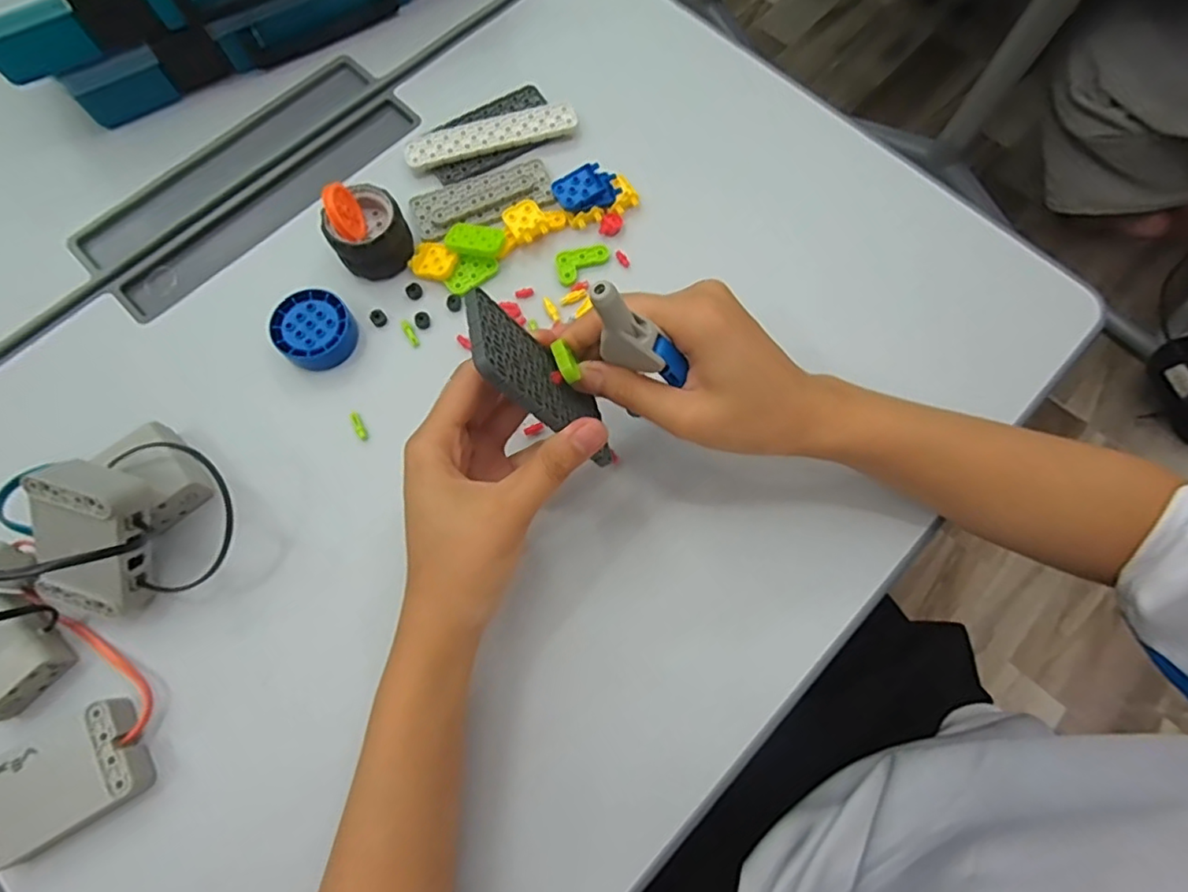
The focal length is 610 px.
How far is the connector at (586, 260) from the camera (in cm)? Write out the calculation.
Endpoints: (555, 270), (610, 256)
True size ~ 3.9 cm
Size in pixels = sqrt((610 - 555)**2 + (270 - 256)**2) = 57 px
Distance = focal length * true size / size in pixels = 610 * 3.9 / 57 = 41.7 cm
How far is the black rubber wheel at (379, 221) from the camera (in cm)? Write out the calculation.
Endpoints: (368, 183), (368, 280)
True size ~ 6.4 cm
Size in pixels = 280 - 183 = 97 px
Distance = focal length * true size / size in pixels = 610 * 6.4 / 97 = 40.2 cm
